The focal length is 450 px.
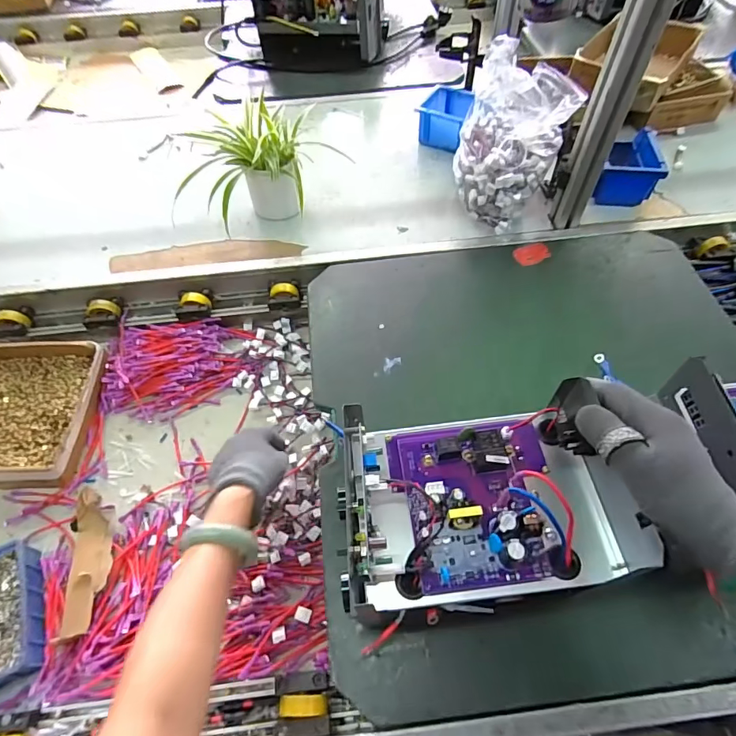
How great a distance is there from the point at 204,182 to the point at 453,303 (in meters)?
0.440

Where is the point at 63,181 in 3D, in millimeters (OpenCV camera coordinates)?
(-611, -375, 912)

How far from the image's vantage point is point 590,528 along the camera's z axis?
0.381m

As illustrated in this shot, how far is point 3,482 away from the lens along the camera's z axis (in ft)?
2.004

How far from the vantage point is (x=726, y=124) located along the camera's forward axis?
3.138 ft

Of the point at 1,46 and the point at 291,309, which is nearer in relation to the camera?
the point at 291,309

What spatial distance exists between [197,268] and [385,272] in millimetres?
312

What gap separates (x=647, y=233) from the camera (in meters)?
0.737

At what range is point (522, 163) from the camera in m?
0.685

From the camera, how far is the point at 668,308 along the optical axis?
618mm

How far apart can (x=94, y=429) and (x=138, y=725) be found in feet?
1.609

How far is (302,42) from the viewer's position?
108.0 cm

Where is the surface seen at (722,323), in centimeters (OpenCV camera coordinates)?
(47.8, -6.0, 61.4)

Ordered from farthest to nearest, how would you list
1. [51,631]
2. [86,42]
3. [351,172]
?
1. [86,42]
2. [351,172]
3. [51,631]

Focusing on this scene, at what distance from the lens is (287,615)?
1.710 ft

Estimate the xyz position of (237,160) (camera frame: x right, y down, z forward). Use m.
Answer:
(-0.209, -0.332, 0.728)

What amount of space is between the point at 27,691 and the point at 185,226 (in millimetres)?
652

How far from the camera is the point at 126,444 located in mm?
669

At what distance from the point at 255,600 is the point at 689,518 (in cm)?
45.7

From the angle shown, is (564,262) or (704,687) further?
(564,262)

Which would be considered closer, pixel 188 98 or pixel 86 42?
pixel 188 98

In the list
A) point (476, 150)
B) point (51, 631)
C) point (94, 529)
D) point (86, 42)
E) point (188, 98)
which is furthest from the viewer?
point (86, 42)

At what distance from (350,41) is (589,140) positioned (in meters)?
0.722
